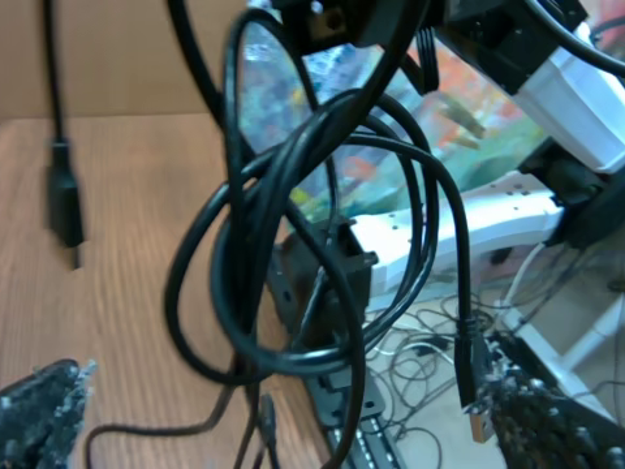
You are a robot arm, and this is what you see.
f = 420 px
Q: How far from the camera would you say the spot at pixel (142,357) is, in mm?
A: Close to 441 millimeters.
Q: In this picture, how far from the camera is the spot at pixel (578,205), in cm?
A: 40.0 centimeters or so.
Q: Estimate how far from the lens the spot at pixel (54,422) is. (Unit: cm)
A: About 8.1 centimeters from the camera.
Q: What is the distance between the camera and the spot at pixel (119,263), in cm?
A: Estimated at 52.8 centimeters.
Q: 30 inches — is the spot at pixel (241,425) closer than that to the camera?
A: yes
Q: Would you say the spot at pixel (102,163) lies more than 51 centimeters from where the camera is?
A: yes
